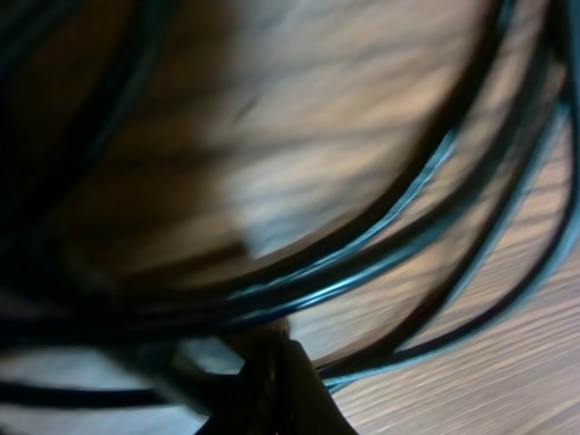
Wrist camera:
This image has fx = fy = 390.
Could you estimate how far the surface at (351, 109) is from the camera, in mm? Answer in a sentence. The scene depth at the surface at (351, 109) is 73 millimetres.
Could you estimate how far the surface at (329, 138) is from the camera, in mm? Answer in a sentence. The scene depth at the surface at (329, 138) is 74 millimetres.
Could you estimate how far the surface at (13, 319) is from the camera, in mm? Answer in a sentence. The scene depth at the surface at (13, 319) is 68 millimetres.
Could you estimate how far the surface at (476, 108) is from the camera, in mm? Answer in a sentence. The scene depth at the surface at (476, 108) is 83 millimetres.
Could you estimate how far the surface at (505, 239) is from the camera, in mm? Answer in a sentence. The scene depth at the surface at (505, 239) is 109 millimetres.
